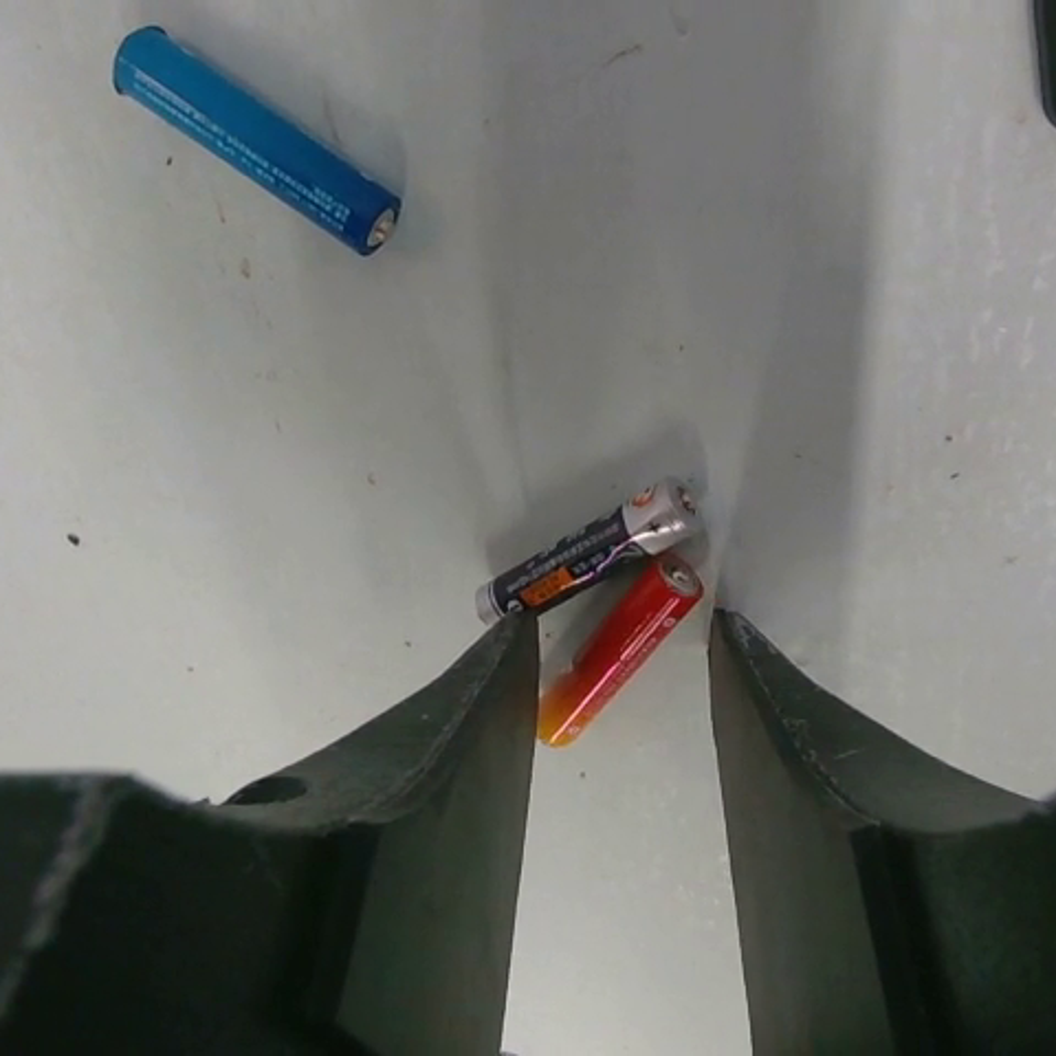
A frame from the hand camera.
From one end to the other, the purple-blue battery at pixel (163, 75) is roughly 44 millimetres.
